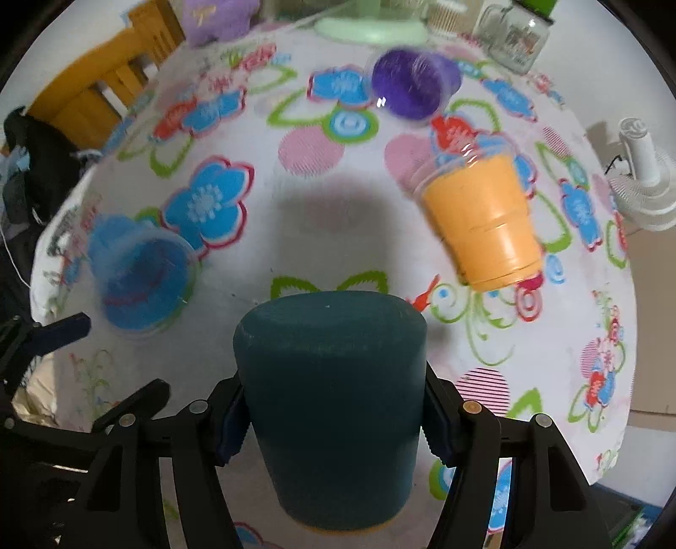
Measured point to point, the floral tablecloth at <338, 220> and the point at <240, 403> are 5.3 inches apart.
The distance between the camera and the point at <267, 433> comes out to 3.0 inches.
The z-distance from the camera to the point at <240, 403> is 3.2 inches.
